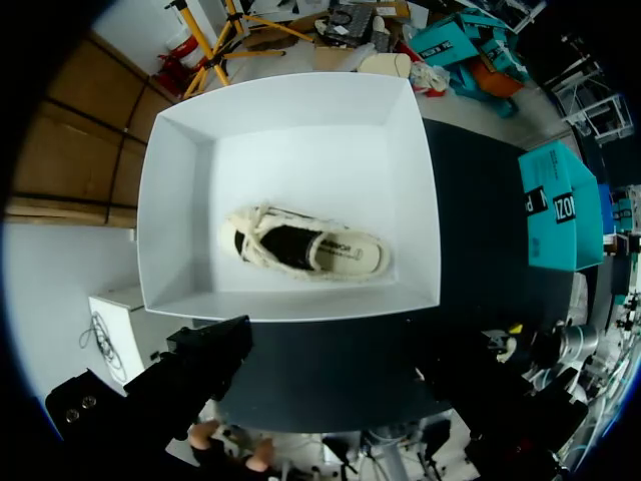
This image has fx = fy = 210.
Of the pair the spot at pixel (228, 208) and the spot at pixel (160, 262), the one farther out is the spot at pixel (228, 208).
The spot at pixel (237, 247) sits twenty-nine centimetres from the camera.
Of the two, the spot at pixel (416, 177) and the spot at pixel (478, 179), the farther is the spot at pixel (478, 179).
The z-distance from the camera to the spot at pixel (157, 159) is twenty-two centimetres.
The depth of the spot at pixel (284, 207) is thirty-four centimetres.
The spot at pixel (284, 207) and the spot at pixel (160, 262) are twenty-two centimetres apart.
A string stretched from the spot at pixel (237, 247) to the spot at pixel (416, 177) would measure twenty-six centimetres.
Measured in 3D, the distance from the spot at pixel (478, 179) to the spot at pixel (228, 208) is fifty centimetres.
